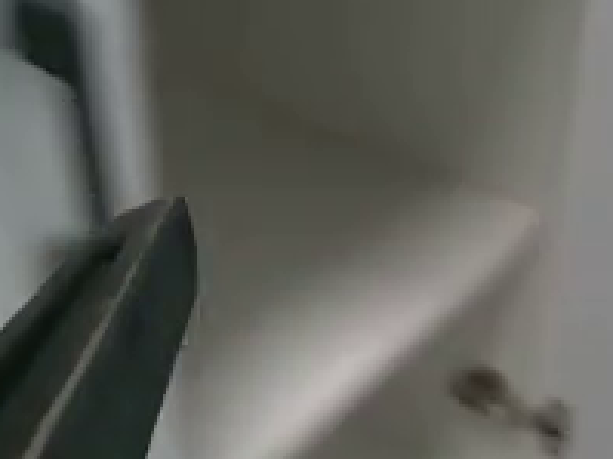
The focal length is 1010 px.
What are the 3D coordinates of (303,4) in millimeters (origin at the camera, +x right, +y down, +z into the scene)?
(1, -160, 735)

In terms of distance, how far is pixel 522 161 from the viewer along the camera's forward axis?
27.20 inches

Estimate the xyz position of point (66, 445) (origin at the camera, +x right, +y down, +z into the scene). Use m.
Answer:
(-0.021, 0.019, 0.095)

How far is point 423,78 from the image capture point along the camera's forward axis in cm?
70.2

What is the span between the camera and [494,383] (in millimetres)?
791

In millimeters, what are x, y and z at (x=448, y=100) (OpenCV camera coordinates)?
(100, -91, 701)

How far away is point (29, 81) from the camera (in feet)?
1.087

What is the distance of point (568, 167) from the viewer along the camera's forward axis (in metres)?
0.677

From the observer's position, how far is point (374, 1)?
2.300ft

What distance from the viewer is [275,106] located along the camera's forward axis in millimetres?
772

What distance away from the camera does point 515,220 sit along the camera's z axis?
711 millimetres

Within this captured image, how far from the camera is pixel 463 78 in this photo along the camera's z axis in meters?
0.685
